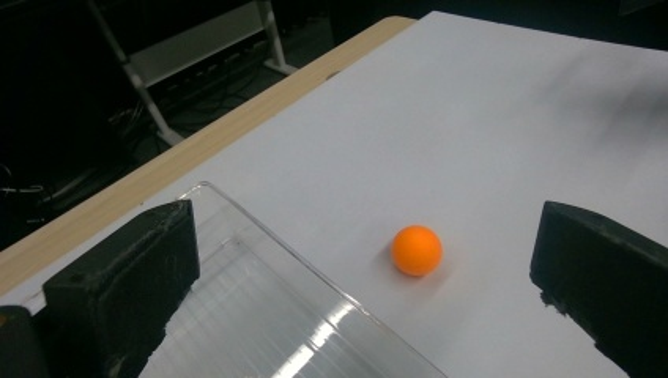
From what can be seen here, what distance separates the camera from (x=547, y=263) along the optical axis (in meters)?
0.078

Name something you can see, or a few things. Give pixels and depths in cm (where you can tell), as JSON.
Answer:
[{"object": "small orange ball", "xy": [418, 251], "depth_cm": 26.0}, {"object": "clear plastic box", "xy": [260, 314]}]

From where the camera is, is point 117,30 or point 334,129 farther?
point 117,30

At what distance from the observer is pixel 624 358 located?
0.207 ft

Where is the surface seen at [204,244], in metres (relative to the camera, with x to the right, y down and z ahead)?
(-0.125, 0.055, 0.331)

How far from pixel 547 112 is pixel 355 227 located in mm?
278

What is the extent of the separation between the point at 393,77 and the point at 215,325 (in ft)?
1.298

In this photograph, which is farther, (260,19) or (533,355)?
(260,19)

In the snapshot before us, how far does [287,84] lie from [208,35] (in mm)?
1326

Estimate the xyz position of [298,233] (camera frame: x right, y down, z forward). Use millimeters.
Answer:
(-32, 44, 327)

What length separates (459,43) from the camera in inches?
21.46

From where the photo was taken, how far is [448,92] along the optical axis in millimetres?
457

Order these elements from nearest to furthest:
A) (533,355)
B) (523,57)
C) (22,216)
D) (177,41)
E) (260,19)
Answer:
1. (533,355)
2. (523,57)
3. (22,216)
4. (177,41)
5. (260,19)

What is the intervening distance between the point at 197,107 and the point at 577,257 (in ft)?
6.379

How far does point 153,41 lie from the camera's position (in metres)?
1.510

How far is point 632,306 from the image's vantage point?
0.202 ft

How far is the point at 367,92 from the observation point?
478mm

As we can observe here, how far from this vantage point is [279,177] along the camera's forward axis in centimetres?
38.4
